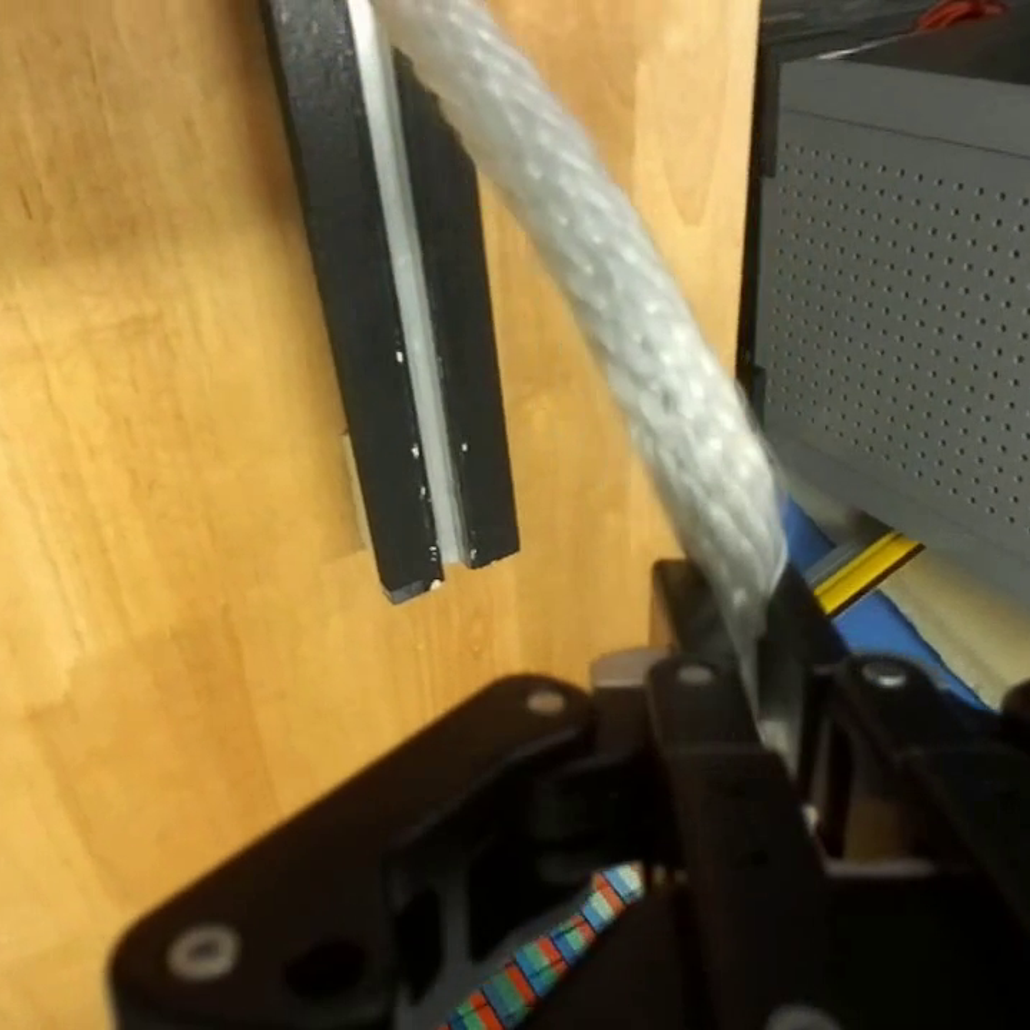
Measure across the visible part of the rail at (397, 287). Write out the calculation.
Real span ≈ 6.8 cm
Endpoints: (321, 303), (486, 269)
Apparent span = √((486 − 321)² + (303 − 269)²) = 168 px
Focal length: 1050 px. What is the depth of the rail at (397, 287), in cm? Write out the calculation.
Depth = focal length × real span / apparent span = 1050 × 6.8 / 168 = 42.5 cm
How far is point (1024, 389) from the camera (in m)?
1.045
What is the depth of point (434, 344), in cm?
42.7
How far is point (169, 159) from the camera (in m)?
0.398
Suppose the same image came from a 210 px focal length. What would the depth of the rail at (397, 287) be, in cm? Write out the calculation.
Depth = focal length × real span / apparent span = 210 × 6.8 / 168 = 8.5 cm
